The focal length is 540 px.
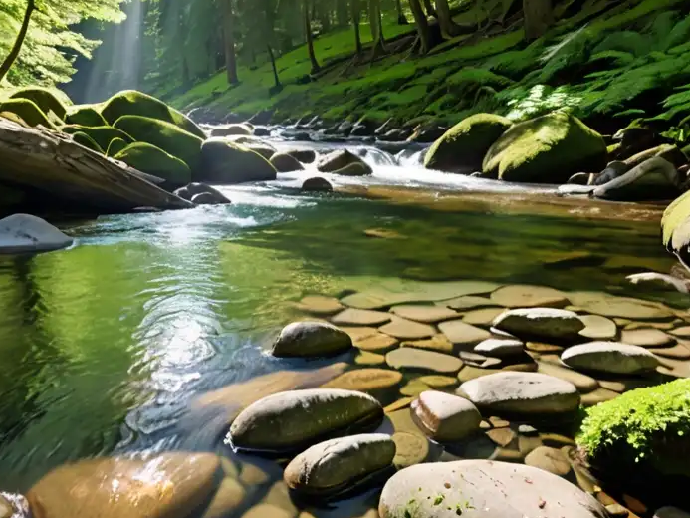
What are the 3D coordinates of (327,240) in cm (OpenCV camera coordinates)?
(-22, -21, 636)

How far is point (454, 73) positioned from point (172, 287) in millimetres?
16652

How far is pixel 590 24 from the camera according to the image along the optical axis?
52.5 feet

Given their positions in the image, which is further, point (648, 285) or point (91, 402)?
point (648, 285)

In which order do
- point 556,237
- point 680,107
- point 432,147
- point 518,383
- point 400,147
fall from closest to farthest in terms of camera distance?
point 518,383 → point 556,237 → point 680,107 → point 432,147 → point 400,147

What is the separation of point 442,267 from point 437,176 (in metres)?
7.49

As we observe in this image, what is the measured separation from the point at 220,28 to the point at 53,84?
21.0m

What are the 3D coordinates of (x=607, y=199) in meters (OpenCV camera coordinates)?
(4.13, -0.93, 8.88)

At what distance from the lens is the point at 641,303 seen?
3.88 meters

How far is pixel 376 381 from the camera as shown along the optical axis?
8.84 feet

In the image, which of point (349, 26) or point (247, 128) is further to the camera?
point (349, 26)

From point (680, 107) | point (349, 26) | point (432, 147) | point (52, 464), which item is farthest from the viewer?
point (349, 26)

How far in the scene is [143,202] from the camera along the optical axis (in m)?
8.16

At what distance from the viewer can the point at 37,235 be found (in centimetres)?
563

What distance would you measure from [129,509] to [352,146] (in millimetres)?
15311

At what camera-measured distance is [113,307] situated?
152 inches

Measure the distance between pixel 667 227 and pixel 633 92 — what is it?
22.5ft

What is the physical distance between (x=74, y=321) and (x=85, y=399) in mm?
1212

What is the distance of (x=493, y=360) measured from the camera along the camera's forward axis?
9.56 feet

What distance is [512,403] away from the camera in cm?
236

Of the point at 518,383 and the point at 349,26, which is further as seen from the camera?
the point at 349,26

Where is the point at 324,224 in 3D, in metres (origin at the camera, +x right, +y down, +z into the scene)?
(-0.30, -0.46, 7.37)

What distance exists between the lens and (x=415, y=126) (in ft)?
56.6
